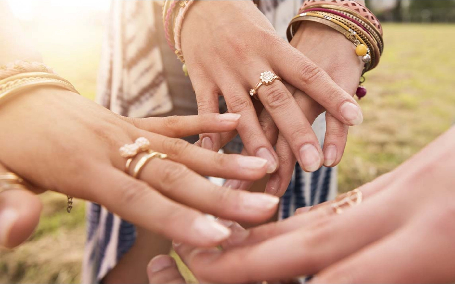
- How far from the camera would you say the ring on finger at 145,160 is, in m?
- 0.253 m
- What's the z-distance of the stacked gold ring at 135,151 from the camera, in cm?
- 25.6 cm
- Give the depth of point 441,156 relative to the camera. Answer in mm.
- 222 mm
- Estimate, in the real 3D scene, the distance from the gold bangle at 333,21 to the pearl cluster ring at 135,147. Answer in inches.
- 6.5 in
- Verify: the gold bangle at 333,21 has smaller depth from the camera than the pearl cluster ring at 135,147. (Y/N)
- N
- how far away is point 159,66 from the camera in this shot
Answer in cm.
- 38.6 cm
